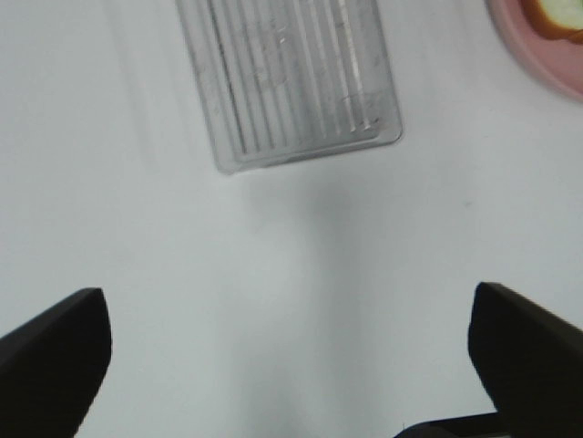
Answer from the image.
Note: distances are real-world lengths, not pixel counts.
[request] How far apart, point to point, are point [312, 216] and point [312, 309]? A rough figure will do. Answer in a sentence.
[reply] The real-world distance between point [312, 216] and point [312, 309] is approximately 75 mm.
[request] distance camera point [24, 196]
A rough figure will do. Answer in a sentence.
[reply] In this image, the depth of point [24, 196] is roughly 360 mm.
[request] Find the depth of point [312, 216]. A rough figure will do. Tell me briefly.
[reply] The camera is separated from point [312, 216] by 355 mm.
[request] Can you tell how far point [388, 341] is from the camera? A rough figure will do. Answer in a sentence.
[reply] The estimated depth of point [388, 341] from the camera is 360 mm.
[request] is point [542, 151] closer than 190 mm to the camera
Write 1 for yes and 0 for no.
[reply] 0
[request] Checking: how far is point [312, 309] from my camera right now? A rough figure will do. Tell me briefly.
[reply] The camera is separated from point [312, 309] by 360 mm.
[request] So how far away from us is point [201, 108] in this picture? A rough figure will do. Tell me briefly.
[reply] Point [201, 108] lies at roughly 351 mm from the camera.
